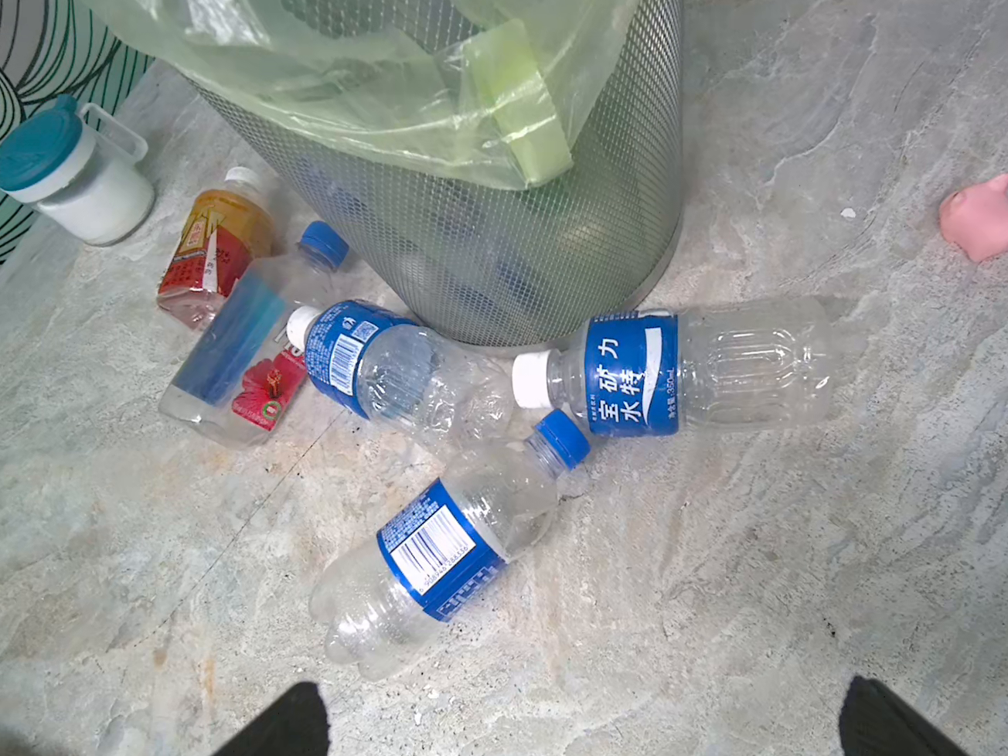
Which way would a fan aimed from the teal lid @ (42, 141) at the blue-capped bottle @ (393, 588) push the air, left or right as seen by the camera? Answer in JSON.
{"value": "right"}
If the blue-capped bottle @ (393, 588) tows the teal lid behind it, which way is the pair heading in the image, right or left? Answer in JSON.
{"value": "right"}
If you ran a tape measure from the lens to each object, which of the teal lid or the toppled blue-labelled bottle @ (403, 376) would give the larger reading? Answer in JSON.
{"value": "the teal lid"}
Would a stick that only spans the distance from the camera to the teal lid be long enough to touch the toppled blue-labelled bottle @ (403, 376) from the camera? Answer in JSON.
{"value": "yes"}
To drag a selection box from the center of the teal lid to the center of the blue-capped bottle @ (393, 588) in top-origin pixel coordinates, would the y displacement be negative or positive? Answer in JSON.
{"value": "positive"}
